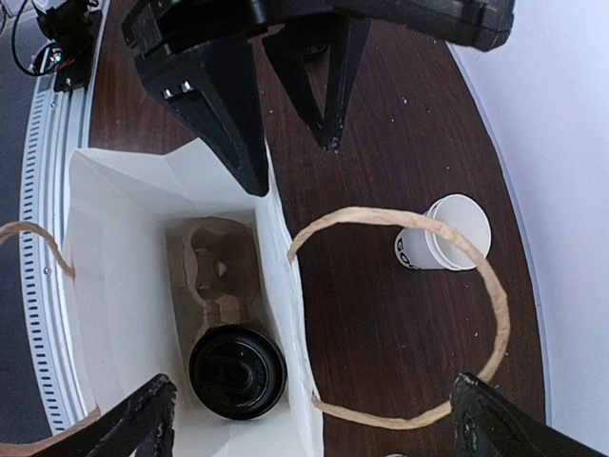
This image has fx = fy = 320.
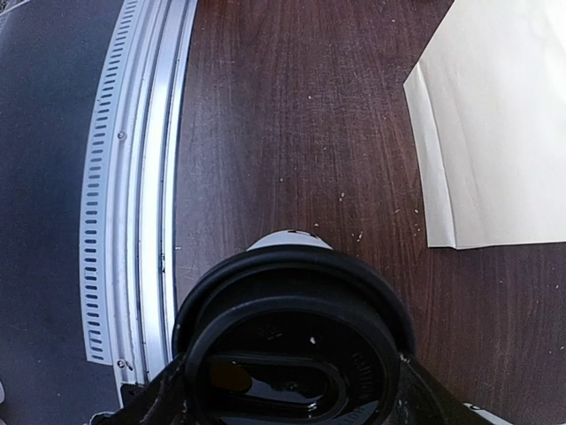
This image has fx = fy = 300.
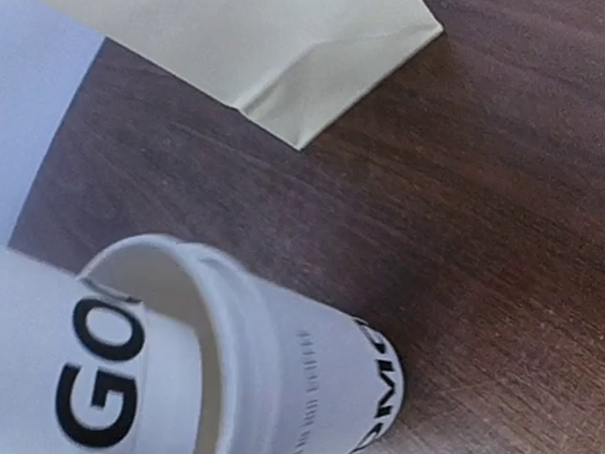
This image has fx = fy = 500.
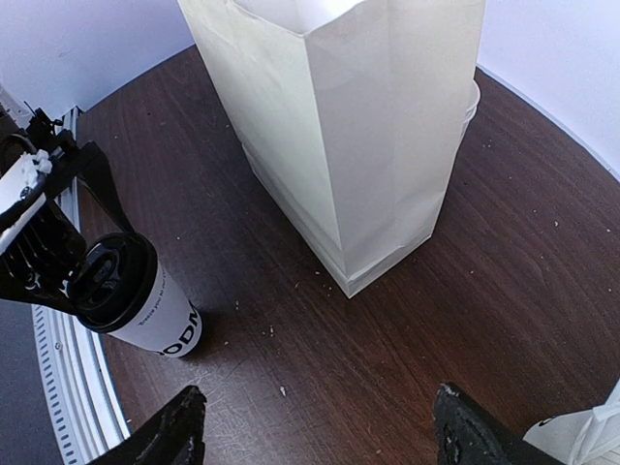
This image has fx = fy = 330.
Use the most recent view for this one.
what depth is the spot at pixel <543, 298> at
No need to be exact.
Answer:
28 cm
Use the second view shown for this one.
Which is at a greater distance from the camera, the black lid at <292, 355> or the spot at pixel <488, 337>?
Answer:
the spot at pixel <488, 337>
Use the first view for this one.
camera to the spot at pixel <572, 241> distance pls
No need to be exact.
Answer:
43 cm
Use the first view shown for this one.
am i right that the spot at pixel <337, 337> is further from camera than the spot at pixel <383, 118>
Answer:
no
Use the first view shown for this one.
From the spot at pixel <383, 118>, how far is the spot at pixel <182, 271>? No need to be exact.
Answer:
39 cm
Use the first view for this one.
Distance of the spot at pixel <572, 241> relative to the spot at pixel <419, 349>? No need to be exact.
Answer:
33 cm
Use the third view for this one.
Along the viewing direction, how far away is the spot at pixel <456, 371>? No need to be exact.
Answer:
20 cm
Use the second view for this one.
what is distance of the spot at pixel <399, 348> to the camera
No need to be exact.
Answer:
9 cm
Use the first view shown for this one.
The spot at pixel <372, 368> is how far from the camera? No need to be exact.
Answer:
41 cm
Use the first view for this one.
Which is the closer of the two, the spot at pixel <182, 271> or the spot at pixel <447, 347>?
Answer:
the spot at pixel <182, 271>
